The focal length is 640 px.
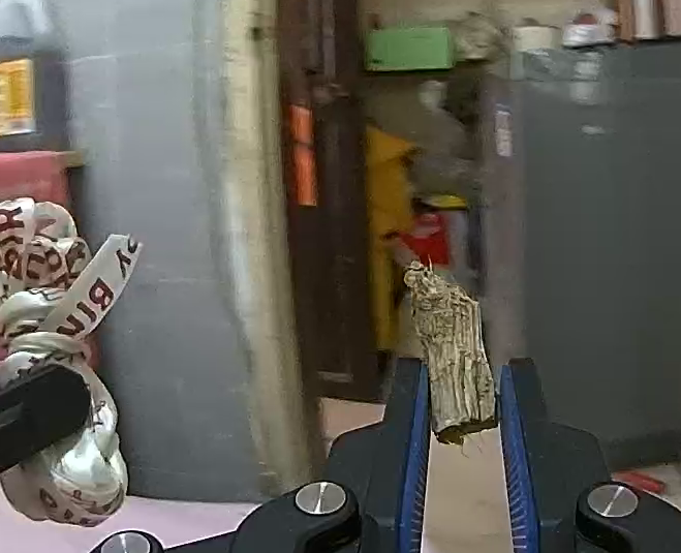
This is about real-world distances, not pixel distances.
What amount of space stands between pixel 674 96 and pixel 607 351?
49.1 centimetres

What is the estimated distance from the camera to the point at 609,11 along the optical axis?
67.15 inches

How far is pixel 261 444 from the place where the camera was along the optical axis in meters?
0.860

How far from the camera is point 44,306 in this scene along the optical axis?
0.539ft

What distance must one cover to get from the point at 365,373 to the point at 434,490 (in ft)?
1.519

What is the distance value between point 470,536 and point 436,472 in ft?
0.790

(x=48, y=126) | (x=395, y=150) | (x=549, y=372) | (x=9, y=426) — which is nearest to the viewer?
(x=9, y=426)

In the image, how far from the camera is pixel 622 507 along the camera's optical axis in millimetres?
75

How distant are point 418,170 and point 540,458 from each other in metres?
1.690

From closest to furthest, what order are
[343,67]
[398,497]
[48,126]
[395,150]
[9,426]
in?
[398,497] → [9,426] → [48,126] → [343,67] → [395,150]

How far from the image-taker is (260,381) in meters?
0.842

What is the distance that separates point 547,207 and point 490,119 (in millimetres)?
357

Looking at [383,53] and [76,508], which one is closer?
[76,508]

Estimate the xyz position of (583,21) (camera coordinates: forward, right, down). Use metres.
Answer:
(1.749, 0.737, -0.790)

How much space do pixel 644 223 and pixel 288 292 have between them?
25.42 inches

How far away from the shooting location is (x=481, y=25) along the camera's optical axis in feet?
5.863

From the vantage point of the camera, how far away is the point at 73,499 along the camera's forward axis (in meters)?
0.158

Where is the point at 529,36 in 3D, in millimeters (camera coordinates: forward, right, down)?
(1765, 560, -726)

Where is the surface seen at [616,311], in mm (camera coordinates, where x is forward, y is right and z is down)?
(1087, 501, 72)

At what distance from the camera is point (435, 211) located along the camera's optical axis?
5.635 ft

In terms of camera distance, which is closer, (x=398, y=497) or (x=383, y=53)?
(x=398, y=497)

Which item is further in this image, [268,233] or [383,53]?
[383,53]

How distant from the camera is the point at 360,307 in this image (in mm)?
1631
